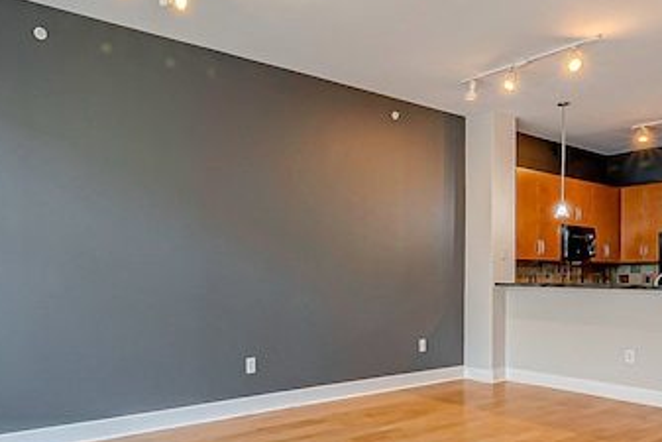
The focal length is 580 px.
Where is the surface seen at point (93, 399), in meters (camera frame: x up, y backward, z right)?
(-1.24, -4.05, -1.63)

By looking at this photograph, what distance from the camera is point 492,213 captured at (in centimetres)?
605

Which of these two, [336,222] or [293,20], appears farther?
[336,222]

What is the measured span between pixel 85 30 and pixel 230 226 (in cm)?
170

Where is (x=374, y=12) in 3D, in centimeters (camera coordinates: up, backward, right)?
(138, -399, 30)

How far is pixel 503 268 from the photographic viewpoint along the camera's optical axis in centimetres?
616

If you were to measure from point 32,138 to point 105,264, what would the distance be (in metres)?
0.94

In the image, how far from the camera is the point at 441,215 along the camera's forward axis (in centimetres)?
620

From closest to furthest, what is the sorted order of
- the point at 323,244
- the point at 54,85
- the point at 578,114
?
the point at 54,85 → the point at 323,244 → the point at 578,114

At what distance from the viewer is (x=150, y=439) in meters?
4.06

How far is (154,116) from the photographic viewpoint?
14.7 ft

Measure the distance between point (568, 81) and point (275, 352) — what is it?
11.5 ft

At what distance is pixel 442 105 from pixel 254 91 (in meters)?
2.10

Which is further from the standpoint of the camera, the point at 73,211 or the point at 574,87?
the point at 574,87

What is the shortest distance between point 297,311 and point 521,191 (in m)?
3.31

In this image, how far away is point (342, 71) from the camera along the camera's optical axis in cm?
521

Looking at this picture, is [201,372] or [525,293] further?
[525,293]

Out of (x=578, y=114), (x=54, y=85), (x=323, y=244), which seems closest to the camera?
(x=54, y=85)

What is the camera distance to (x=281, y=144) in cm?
511

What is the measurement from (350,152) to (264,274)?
4.84 feet

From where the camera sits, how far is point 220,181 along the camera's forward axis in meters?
4.74

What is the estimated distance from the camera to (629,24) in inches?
158

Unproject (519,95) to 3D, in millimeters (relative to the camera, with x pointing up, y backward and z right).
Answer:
(1206, -5668, 1838)
